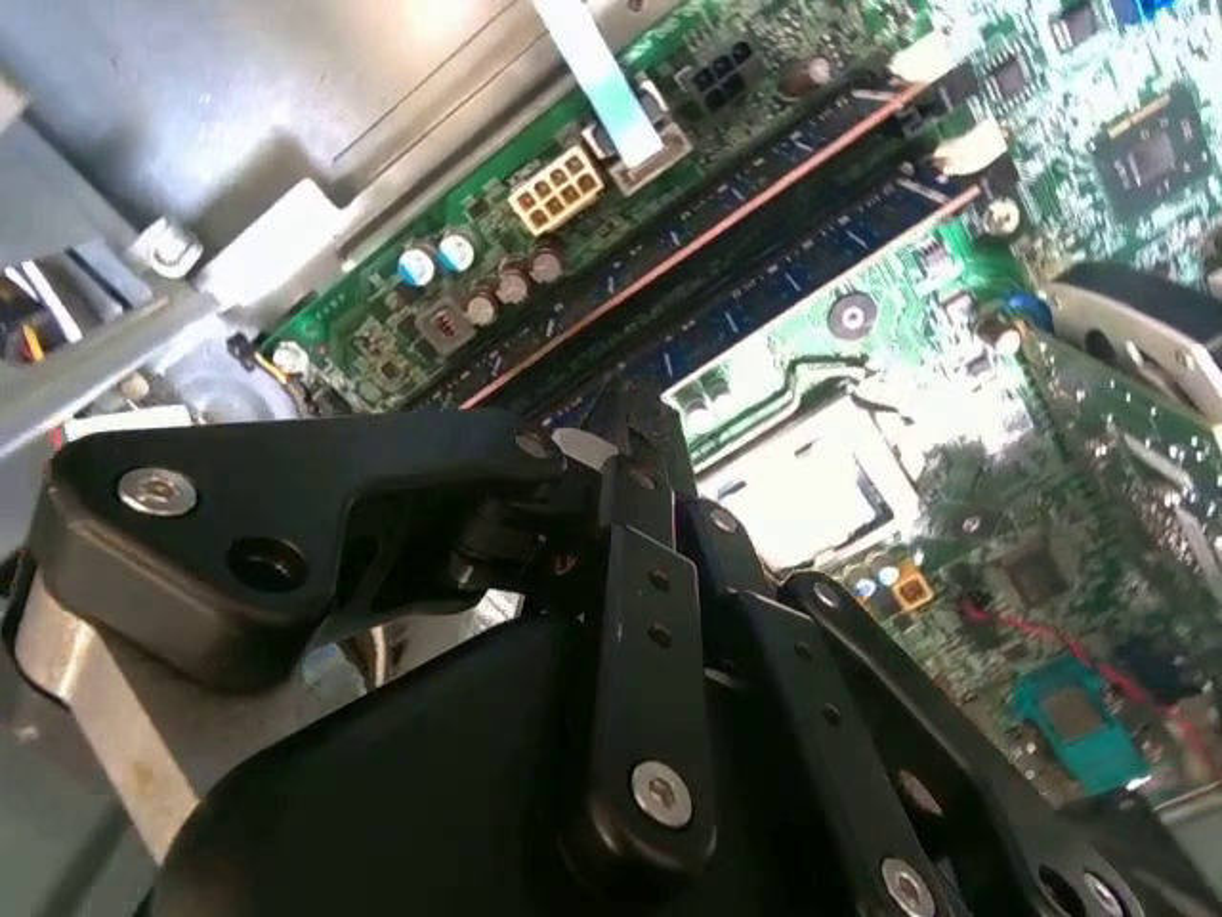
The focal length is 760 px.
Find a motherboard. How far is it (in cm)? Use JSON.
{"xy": [888, 392], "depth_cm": 19.6}
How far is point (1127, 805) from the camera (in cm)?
19.4
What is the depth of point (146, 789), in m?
0.061
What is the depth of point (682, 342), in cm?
16.9
